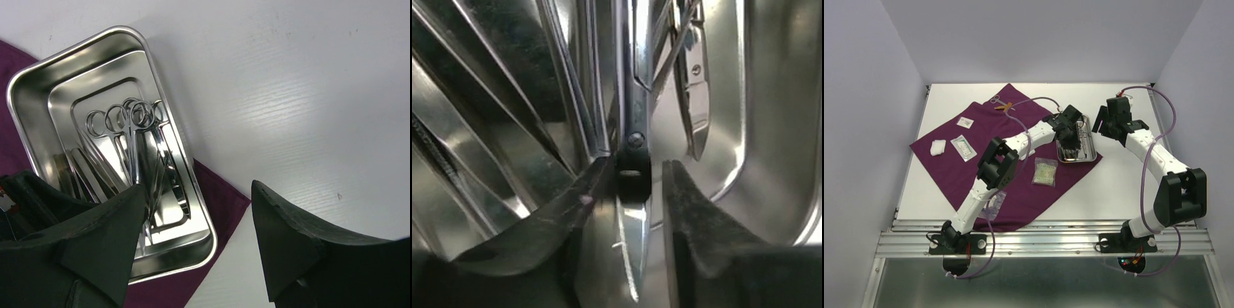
1. Ignoring left-right and up-down, how far ahead of the fingers along the gripper's axis is the tray at [794, 63], in centimetres? Roughly is fine.
Around 4 centimetres.
2. How far do I need to slide sideways to line up with the tray at [794, 63], in centimetres? Roughly is fine.
Right: 6 centimetres.
3. how far till the fingertips are even with the scissors at [630, 4]
I need it in centimetres. Roughly is fine.
Around 3 centimetres.
